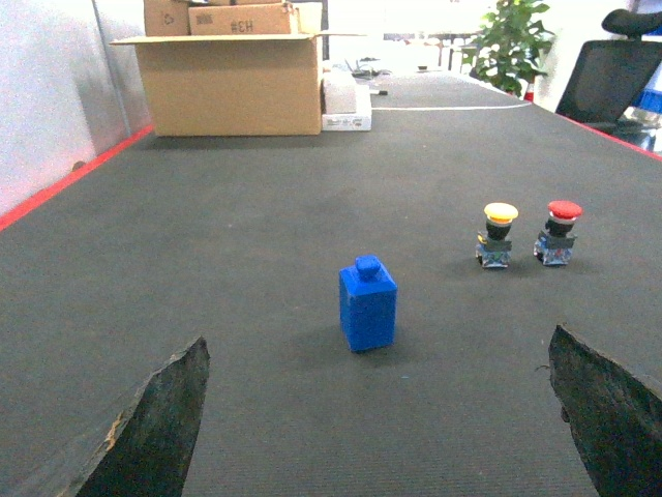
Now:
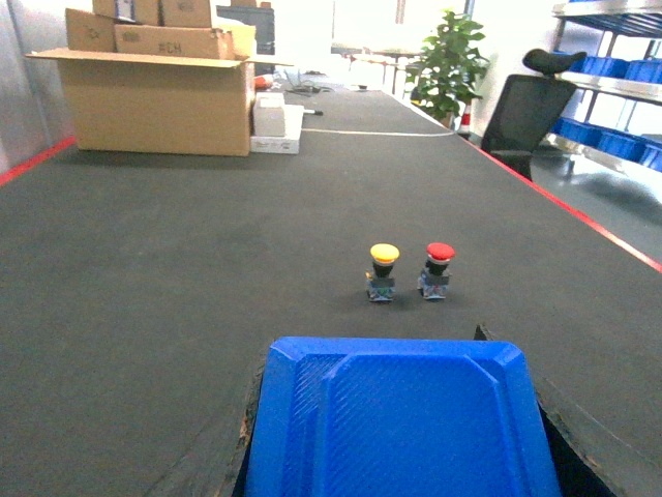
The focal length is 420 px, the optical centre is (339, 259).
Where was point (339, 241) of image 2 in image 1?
[434, 210]
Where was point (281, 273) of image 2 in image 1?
[379, 241]
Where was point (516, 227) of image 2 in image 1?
[629, 191]
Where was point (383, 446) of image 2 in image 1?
out of view
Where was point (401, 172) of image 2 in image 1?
[484, 142]
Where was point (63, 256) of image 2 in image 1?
[156, 230]
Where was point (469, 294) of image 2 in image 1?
[595, 259]
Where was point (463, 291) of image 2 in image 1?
[588, 256]
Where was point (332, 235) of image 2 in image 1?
[424, 204]
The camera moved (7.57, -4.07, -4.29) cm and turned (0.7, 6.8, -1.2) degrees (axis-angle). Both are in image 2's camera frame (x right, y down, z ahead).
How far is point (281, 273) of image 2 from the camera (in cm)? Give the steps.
Same point in image 1: (379, 241)
Lens distortion: small
With the camera's turn undone = (379, 241) rotated by (-0.7, -6.8, 1.2) degrees = (329, 247)
Disparity in x = 329 − 281 = 48 px
Pixels from centre = 329 − 339 = -10 px
Depth = (focal length × move right − pixels from centre × move ahead) / disparity = (420 × 7.57 − (-10) × (-4.29)) / 48 = (3179.4 − 42.9) / 48 = 3136.5 / 48 = 65.3 cm
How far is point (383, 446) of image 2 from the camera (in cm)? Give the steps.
Same point in image 1: out of view, so can't triangulate
Depth by eye ≈ 6.7 cm
